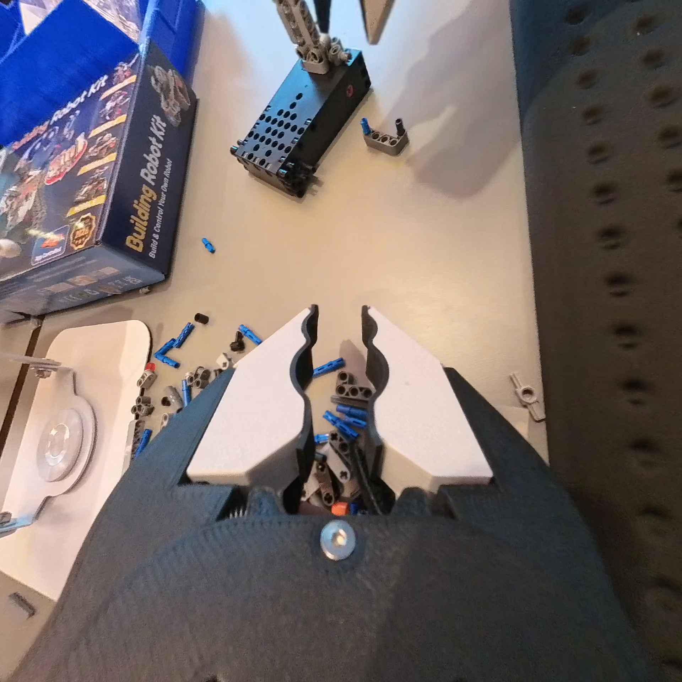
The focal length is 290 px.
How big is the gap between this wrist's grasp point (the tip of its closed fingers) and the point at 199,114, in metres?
0.32

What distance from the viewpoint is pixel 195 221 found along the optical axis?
0.27 metres

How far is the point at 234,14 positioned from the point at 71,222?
0.32 metres

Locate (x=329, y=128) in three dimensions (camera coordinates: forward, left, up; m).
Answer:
(0.218, 0.009, 0.162)

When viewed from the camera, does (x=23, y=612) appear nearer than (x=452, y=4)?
No

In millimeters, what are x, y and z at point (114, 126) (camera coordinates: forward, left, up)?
(251, 199, 188)

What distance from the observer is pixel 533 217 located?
0.15 meters

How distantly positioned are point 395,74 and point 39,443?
440mm

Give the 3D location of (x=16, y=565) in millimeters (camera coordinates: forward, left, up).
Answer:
(251, 285, -197)

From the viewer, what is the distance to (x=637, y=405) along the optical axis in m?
0.11

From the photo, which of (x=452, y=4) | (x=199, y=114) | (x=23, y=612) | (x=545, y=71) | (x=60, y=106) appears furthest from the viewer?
(x=60, y=106)

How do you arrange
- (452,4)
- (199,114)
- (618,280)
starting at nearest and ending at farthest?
1. (618,280)
2. (452,4)
3. (199,114)

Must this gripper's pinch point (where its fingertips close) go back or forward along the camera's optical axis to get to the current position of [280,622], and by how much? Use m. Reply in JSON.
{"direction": "back", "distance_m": 0.111}

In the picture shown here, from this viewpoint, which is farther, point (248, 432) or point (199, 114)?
point (199, 114)

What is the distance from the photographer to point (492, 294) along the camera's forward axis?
15.4 cm

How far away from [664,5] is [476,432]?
0.735 feet

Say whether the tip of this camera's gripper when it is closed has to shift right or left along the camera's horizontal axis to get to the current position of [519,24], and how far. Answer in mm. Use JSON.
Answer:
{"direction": "right", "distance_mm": 108}

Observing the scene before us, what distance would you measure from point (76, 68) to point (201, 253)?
25.8cm

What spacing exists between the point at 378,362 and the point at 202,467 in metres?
0.06

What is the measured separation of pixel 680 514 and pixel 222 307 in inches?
10.41

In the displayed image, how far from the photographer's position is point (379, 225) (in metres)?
0.19

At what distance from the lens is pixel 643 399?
0.11 metres

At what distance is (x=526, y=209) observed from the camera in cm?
15.7

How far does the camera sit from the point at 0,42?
0.40 meters

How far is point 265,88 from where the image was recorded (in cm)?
27.8

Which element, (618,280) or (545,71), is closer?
(618,280)

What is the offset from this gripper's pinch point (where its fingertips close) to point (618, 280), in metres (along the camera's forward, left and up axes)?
(-0.033, -0.114, 0.010)
